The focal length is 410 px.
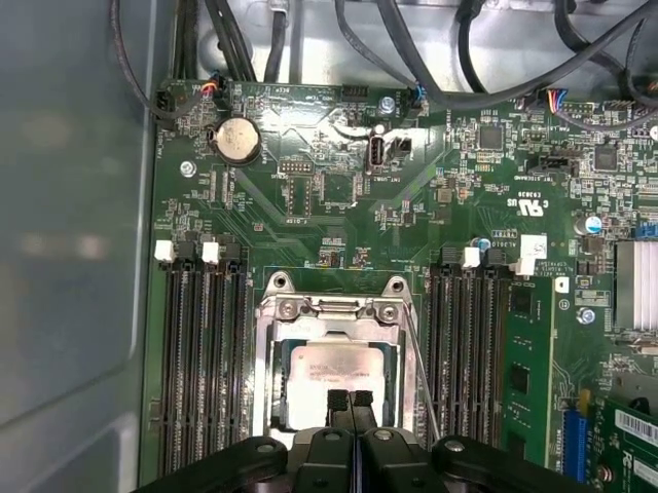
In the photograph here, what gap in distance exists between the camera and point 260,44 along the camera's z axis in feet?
0.702

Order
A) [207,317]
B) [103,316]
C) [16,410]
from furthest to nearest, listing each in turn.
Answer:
[207,317] → [103,316] → [16,410]

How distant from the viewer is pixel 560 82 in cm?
21.1

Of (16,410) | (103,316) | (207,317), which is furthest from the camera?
(207,317)

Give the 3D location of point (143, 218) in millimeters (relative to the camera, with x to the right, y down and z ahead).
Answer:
(-85, -15, 188)

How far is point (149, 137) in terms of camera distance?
191mm

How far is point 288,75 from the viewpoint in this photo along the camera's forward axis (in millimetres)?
212

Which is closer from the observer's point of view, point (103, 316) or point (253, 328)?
point (103, 316)

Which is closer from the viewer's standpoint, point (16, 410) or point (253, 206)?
point (16, 410)

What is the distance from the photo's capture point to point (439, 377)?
191 mm

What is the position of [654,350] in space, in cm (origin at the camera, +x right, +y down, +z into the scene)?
(15.9, 4.8, 19.5)

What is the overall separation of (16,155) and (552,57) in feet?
0.792

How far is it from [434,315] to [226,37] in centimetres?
17.3

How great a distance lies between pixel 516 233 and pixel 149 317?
179 mm

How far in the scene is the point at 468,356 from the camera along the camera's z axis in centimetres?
19.2

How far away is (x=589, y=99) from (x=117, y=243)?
23.3 cm

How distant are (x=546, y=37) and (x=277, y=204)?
0.169m

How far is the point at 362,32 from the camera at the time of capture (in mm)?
212

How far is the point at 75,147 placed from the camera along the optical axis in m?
0.135

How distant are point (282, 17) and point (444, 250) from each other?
147 millimetres

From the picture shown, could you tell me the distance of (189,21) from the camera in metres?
0.211

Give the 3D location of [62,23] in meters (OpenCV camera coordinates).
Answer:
(-0.082, -0.071, 0.125)

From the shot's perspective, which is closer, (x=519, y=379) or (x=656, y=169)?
(x=519, y=379)
